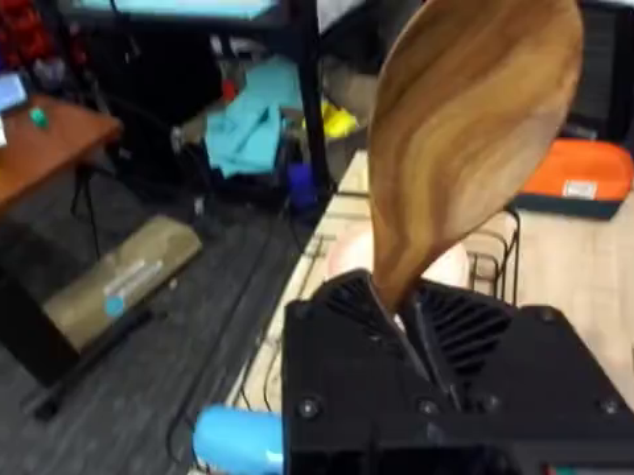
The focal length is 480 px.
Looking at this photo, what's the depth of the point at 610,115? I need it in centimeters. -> About 114.5 cm
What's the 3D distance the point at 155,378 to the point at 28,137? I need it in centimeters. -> About 83.8 cm
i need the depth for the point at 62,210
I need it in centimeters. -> About 231.4 cm
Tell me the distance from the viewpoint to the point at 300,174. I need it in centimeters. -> About 196.4 cm
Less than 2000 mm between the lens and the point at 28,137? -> Yes
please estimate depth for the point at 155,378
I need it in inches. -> About 58.6 in
